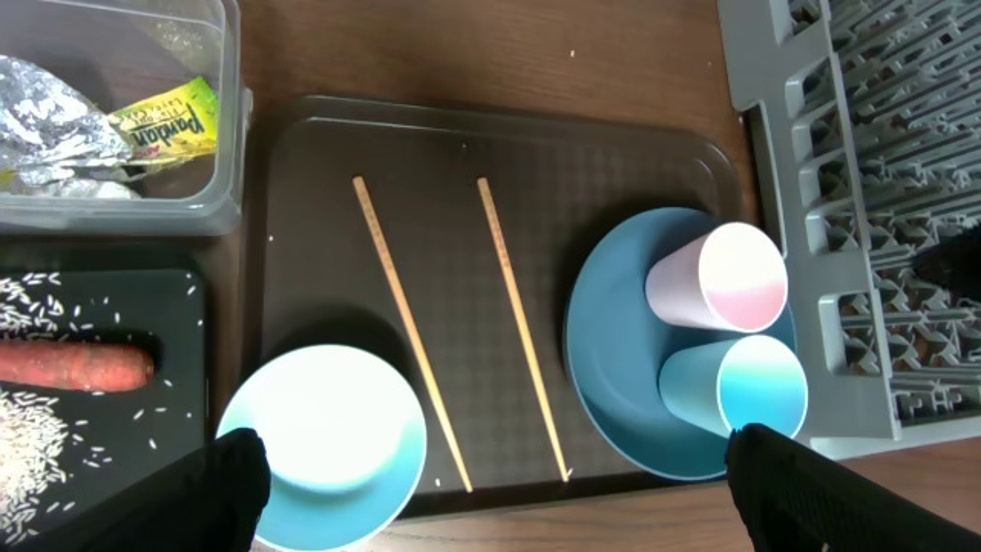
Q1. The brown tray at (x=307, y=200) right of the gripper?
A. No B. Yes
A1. A

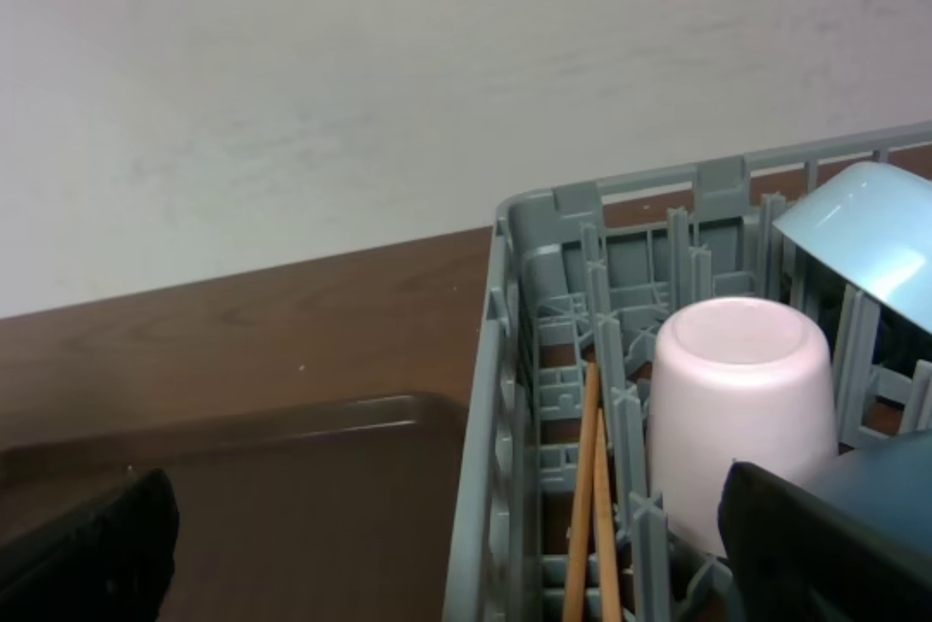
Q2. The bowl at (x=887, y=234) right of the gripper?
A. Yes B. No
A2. A

